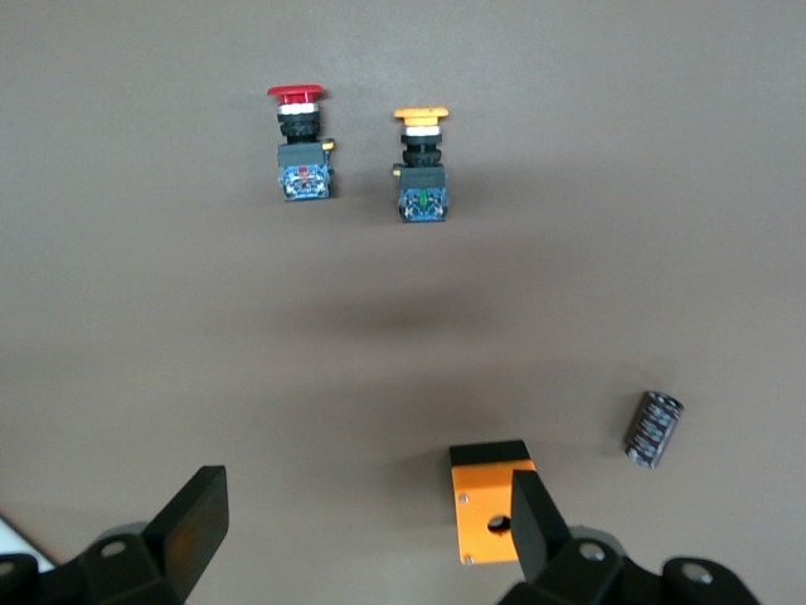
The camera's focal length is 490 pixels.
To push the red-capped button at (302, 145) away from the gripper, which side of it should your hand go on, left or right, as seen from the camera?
Right.

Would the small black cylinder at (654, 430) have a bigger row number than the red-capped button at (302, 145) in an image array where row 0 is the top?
Yes.

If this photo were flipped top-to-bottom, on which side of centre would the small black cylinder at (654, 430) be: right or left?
Right.

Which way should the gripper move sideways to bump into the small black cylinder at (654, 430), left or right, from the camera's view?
Right.

